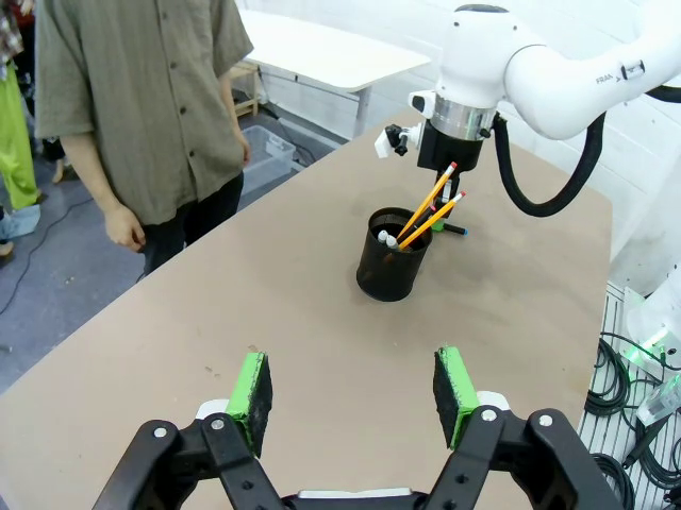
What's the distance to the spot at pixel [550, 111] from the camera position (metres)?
0.352 m
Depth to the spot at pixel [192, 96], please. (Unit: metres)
0.680 m
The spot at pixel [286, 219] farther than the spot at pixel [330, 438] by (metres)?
0.220 m
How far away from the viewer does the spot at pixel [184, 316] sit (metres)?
0.457 m
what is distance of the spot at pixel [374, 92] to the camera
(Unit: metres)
2.123 m
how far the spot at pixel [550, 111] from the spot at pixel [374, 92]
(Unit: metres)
1.948 m
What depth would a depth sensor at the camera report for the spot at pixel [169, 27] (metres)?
0.556 m
